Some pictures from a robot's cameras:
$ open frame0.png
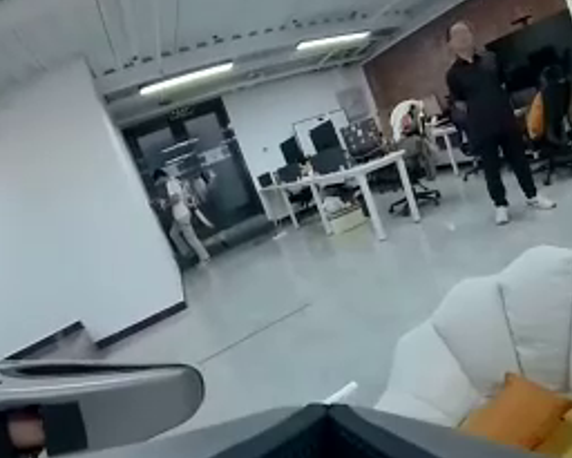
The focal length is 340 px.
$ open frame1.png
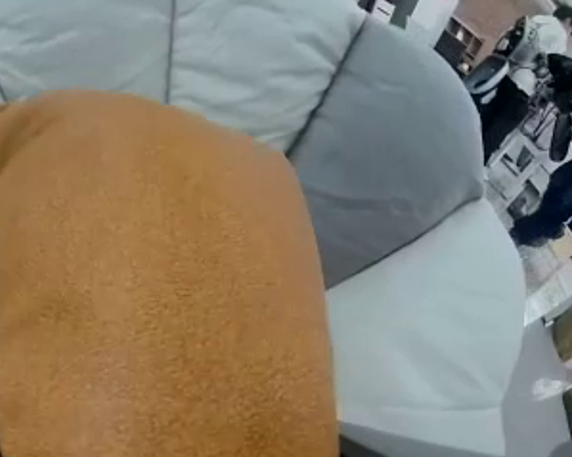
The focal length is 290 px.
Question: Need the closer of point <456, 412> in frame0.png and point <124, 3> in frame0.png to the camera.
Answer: For point <456, 412> in frame0.png versus point <124, 3> in frame0.png, closer to the camera is point <456, 412> in frame0.png.

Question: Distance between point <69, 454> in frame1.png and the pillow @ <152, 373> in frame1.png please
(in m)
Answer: distance from point <69, 454> in frame1.png to the pillow @ <152, 373> in frame1.png is roughly 0.03 meters

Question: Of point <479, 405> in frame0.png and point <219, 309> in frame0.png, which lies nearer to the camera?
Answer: Out of point <479, 405> in frame0.png and point <219, 309> in frame0.png, closest to the camera is point <479, 405> in frame0.png.

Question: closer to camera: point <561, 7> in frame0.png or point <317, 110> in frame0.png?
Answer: Between point <561, 7> in frame0.png and point <317, 110> in frame0.png, the one that comes first in depth is point <561, 7> in frame0.png.

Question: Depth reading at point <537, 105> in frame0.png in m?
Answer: The distance between the camera and point <537, 105> in frame0.png comes out to 2.58 meters.

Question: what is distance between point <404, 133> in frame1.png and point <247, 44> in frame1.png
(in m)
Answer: The direct distance between point <404, 133> in frame1.png and point <247, 44> in frame1.png works out to 0.18 meters.

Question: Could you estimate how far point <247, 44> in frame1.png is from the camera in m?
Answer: Point <247, 44> in frame1.png lies at roughly 0.28 meters from the camera.

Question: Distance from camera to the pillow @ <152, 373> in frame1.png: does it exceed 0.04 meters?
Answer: Yes.

